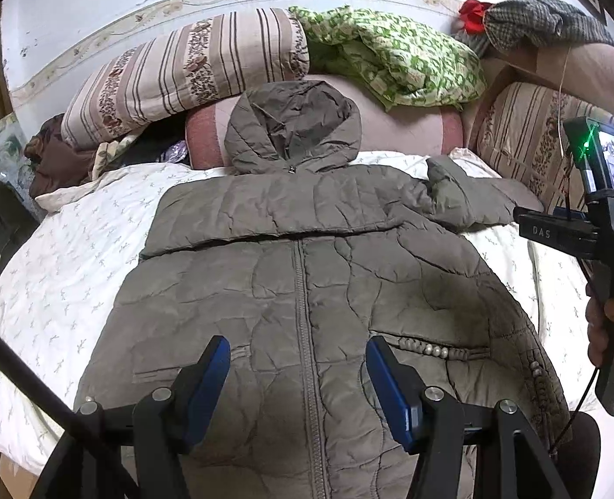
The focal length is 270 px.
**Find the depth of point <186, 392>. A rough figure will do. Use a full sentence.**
From the lens, point <186, 392> is about 7 centimeters away.

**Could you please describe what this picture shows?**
A grey-brown quilted hooded jacket is spread out on a white patterned sheet in front of several cushions and cloths, with two black and blue gripper jaws in the foreground and another handheld device at the right.

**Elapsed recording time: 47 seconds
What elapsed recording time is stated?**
The stated elapsed recording time is 47 seconds.

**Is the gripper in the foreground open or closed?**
The gripper is open.

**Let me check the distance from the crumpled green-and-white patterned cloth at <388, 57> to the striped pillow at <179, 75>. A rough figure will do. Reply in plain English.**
Straight-line distance, the crumpled green-and-white patterned cloth at <388, 57> to the striped pillow at <179, 75>: 50 centimeters.

